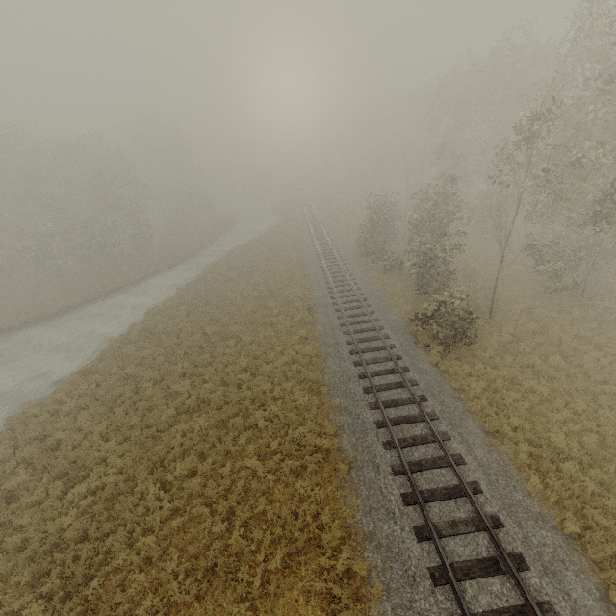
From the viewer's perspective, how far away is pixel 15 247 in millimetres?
32812

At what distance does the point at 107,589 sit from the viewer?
910 cm

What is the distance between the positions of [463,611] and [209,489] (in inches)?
316

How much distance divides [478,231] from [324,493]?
3233 centimetres

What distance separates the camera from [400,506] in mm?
9531

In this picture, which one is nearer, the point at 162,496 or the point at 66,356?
the point at 162,496

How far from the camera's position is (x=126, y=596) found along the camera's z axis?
8633mm

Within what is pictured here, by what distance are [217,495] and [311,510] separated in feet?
11.3

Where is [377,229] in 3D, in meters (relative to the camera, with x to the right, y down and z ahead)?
(6.65, -7.48, 29.36)

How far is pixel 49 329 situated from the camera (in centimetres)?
2592

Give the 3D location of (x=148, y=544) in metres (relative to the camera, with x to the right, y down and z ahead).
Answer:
(-5.07, 7.52, 9.80)

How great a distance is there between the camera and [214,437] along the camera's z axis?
43.8 ft

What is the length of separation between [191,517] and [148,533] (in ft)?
4.44

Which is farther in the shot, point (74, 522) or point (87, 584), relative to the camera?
point (74, 522)

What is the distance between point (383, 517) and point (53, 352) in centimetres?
2500

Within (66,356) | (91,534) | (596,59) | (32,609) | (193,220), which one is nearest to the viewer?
(32,609)

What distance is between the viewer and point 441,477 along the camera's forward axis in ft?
33.4

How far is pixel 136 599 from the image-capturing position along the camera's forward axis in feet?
29.0

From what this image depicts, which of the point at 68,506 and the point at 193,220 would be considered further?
the point at 193,220

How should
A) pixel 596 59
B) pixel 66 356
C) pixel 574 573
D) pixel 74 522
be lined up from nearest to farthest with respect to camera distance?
pixel 574 573 < pixel 74 522 < pixel 596 59 < pixel 66 356

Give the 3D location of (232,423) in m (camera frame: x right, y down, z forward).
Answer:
(-3.45, 5.25, 14.06)
